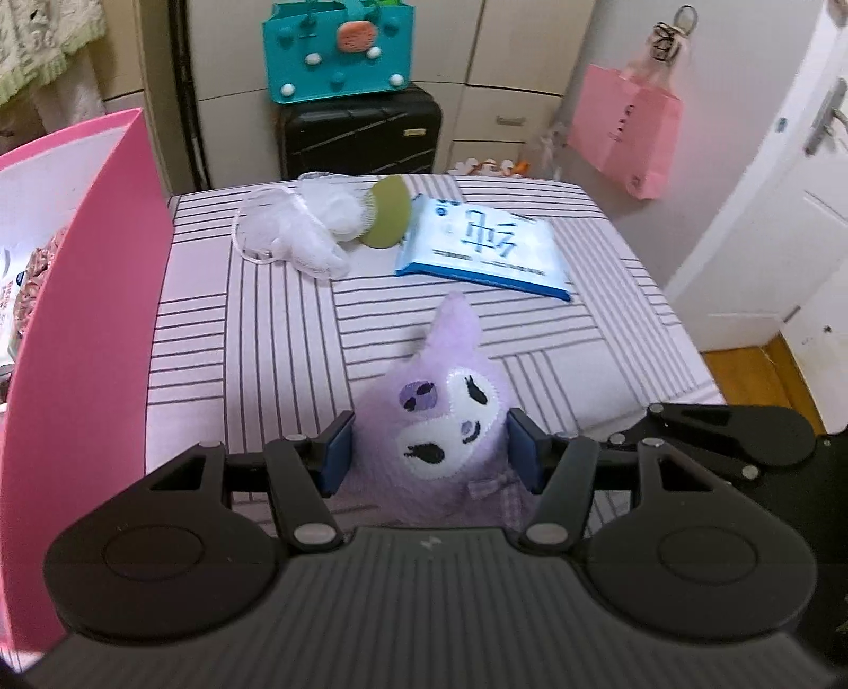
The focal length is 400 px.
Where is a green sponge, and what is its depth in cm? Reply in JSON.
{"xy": [390, 192], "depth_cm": 26.0}
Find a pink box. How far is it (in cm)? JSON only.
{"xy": [116, 233], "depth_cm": 15.7}
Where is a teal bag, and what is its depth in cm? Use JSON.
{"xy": [322, 51], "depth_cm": 61.1}
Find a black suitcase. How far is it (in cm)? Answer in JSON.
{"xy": [375, 132], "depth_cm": 75.5}
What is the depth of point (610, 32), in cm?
78.8
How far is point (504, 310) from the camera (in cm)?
26.9
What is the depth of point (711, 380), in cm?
26.6
